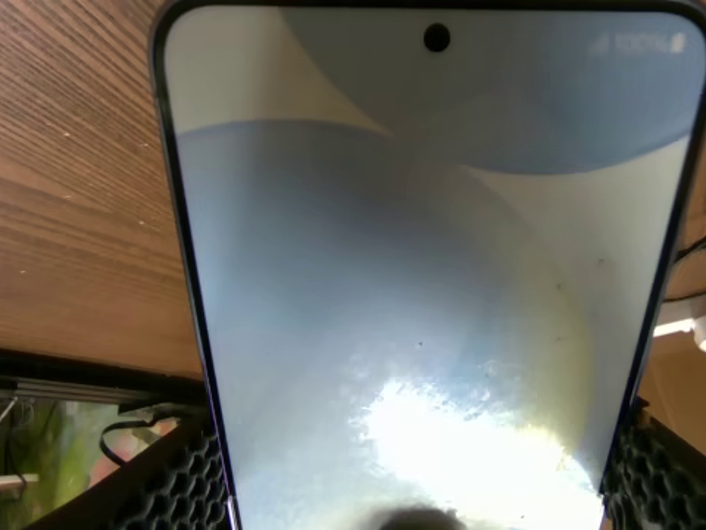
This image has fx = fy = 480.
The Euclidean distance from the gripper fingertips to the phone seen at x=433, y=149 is 5.8 cm.
